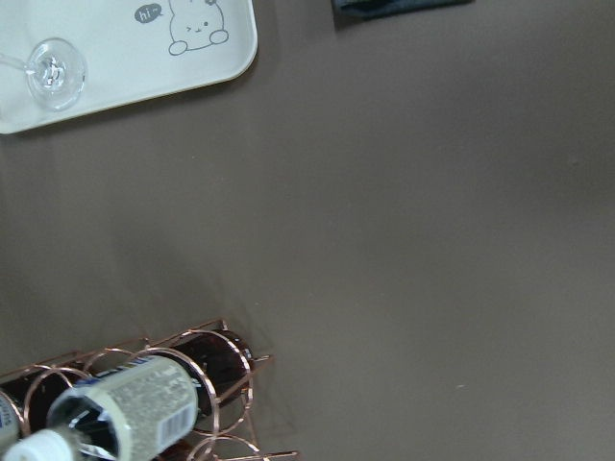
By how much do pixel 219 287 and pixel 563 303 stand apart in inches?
11.58

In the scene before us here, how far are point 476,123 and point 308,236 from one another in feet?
0.55

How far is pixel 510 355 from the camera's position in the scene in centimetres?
36.3

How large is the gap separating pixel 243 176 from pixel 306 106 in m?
0.08

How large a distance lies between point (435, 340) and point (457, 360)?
0.02 meters

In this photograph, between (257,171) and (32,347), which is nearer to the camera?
(257,171)

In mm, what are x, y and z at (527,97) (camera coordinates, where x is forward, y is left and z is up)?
(342, -168, 102)

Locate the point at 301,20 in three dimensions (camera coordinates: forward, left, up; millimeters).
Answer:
(378, 6, 178)

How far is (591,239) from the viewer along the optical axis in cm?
34.1

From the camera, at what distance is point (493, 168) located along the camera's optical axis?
0.35 meters

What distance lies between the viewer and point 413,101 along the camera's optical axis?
14.27 inches

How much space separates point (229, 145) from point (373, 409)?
271 millimetres

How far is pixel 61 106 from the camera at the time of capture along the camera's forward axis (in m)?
0.44

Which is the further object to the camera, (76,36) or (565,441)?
(76,36)

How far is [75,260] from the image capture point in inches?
18.01

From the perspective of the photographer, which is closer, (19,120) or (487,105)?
(487,105)

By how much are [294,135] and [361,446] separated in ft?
0.94

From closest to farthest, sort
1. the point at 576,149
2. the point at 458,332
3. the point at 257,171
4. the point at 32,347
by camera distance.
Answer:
the point at 576,149 → the point at 458,332 → the point at 257,171 → the point at 32,347

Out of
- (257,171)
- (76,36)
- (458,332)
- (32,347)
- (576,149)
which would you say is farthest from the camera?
(32,347)

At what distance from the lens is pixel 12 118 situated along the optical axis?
455 millimetres

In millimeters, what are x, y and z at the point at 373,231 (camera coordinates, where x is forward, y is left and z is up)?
(381, -55, -2)

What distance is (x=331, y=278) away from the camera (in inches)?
15.52

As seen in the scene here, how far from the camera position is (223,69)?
1.301 feet
